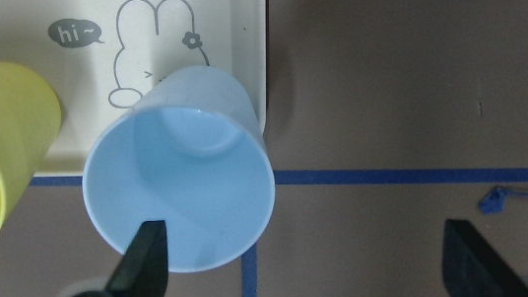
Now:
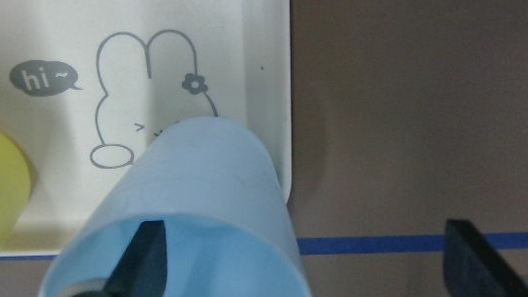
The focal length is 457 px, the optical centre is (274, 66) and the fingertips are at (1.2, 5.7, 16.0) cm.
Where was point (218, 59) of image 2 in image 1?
[210, 21]
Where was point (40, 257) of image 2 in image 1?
[67, 177]
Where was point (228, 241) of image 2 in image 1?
[213, 163]
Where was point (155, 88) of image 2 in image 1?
[161, 43]
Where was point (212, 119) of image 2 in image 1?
[205, 68]
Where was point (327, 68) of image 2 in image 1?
[295, 31]
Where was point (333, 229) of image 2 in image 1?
[299, 163]
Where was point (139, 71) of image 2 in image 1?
[149, 29]
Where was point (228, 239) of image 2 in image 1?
[213, 162]
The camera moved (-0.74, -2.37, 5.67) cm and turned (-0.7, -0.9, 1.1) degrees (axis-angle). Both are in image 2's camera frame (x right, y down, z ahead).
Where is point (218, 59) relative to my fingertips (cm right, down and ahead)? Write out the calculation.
Match in image 1: (210, 21)
Lens distortion: small
Without the rotation = (210, 21) rotated by (0.7, 0.9, -1.1) degrees = (216, 17)
Disparity in y = 17 - 59 = -42 px
Pixels from centre = 17 - 66 = -49 px
Depth = (focal length × move down - pixels from centre × move ahead) / disparity = (457 × (-2.37) - (-49) × 5.67) / (-42) = (-1083.09 - (-277.83)) / (-42) = -805.26 / (-42) = 19.2 cm
Right of the camera = (x - centre x) × depth / focal length = (218 - 274) × 19.2 / 457 = -2.4 cm
Down from the camera = (y - centre y) × depth / focal length = (59 - 66) × 19.2 / 457 = -0.3 cm
From the fingertips = (right, down, depth) - fingertips = (-2.4, -0.3, 19.2) - (1.2, 5.7, 16.0) = (-3.6, -6.0, 3.2) cm
Would the fingertips close on that exact spot? no
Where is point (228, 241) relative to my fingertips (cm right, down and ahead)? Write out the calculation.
Match in image 1: (213, 163)
Lens distortion: small
Without the rotation = (213, 163) rotated by (0.7, 0.9, -1.1) degrees = (222, 158)
Disparity in y = 158 - 241 = -83 px
Pixels from centre = 158 - 66 = 92 px
Depth = (focal length × move down - pixels from centre × move ahead) / disparity = (457 × (-2.37) - 92 × 5.67) / (-83) = (-1083.09 - 521.64) / (-83) = -1604.73 / (-83) = 19.3 cm
Right of the camera = (x - centre x) × depth / focal length = (228 - 274) × 19.3 / 457 = -1.9 cm
Down from the camera = (y - centre y) × depth / focal length = (241 - 66) × 19.3 / 457 = 7.4 cm
From the fingertips = (right, down, depth) - fingertips = (-1.9, 7.4, 19.3) - (1.2, 5.7, 16.0) = (-3.1, 1.7, 3.3) cm
Would the fingertips close on that exact spot? no
